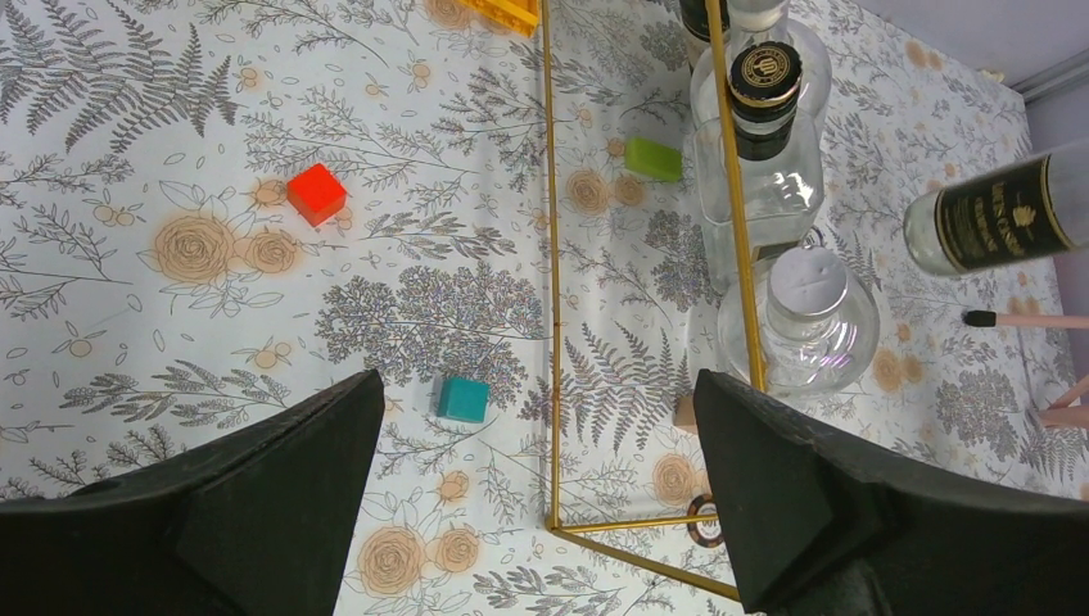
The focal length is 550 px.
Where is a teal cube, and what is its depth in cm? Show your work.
Location: (462, 401)
Endpoints: (440, 395), (485, 404)
Size in pixels = √((485 - 440)² + (404 - 395)²) = 46 px
Real size ≈ 2.9 cm
Depth = focal length × real size / size in pixels = 550 × 2.9 / 46 = 34.7 cm
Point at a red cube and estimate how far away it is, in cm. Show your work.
Location: (315, 191)
Endpoints: (296, 210), (335, 178)
Size in pixels = √((335 - 296)² + (210 - 178)²) = 50 px
Real size ≈ 3.1 cm
Depth = focal length × real size / size in pixels = 550 × 3.1 / 50 = 34.1 cm
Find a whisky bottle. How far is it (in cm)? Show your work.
Location: (1003, 218)
Endpoints: (990, 172), (1020, 261)
Size in pixels = √((1020 - 990)² + (261 - 172)²) = 94 px
Real size ≈ 7.6 cm
Depth = focal length × real size / size in pixels = 550 × 7.6 / 94 = 44.5 cm
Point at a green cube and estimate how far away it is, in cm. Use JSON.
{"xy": [651, 159], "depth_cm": 47.5}
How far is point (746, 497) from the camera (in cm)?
11.3
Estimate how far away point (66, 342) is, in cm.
29.1
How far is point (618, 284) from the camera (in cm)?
44.5
